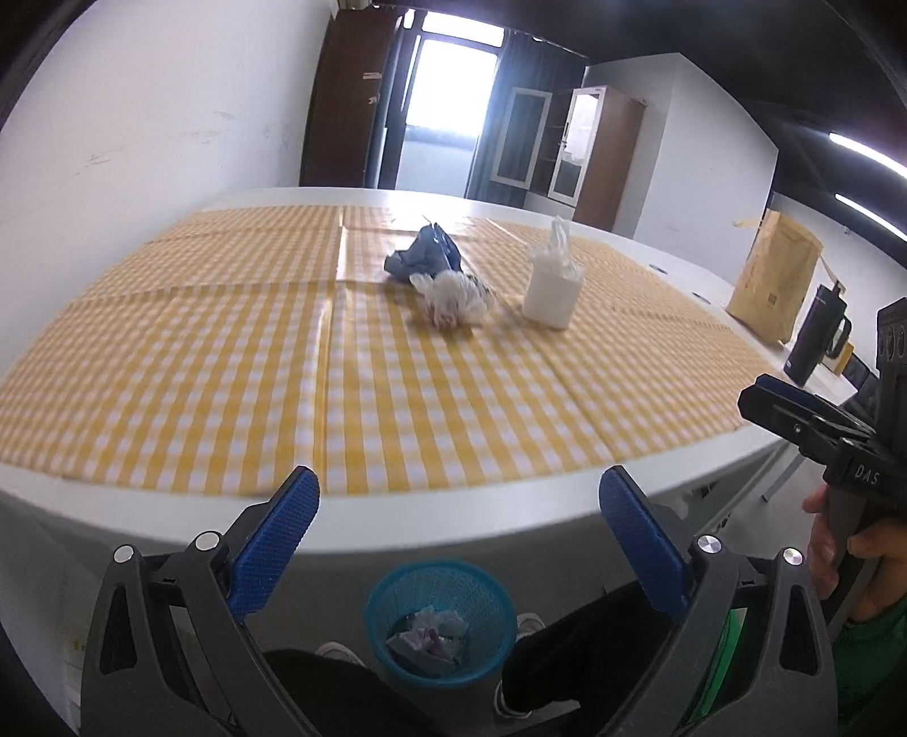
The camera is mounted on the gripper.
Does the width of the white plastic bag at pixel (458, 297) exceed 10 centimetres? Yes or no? no
